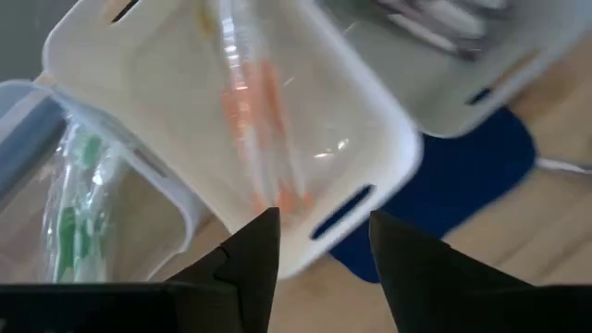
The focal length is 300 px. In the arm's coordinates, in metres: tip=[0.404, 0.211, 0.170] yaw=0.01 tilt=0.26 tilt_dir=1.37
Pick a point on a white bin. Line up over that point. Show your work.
White bin: at (364, 120)
Going straight down, the gripper lands at: (303, 178)
Error right in the image ≈ 0.051 m
Error up in the image ≈ 0.046 m
Image right, in the arm's axes = (cos(yaw), sin(yaw)) = (cos(0.01), sin(0.01)) = (1.000, 0.010)
Image up, in the arm's axes = (-sin(yaw), cos(yaw)) = (-0.010, 1.000)
Move = error right × image right + error up × image up = 0.051 × (1.000, 0.010) + 0.046 × (-0.010, 1.000) = (0.051, 0.047) m
New position = tip + move = (0.404, 0.211) + (0.051, 0.047) = (0.455, 0.258) m
Distance to move = √(0.051² + 0.047²) = 0.069 m
Already lined up (within 0.02 m)? 0.069 ≥ 0.02, so no
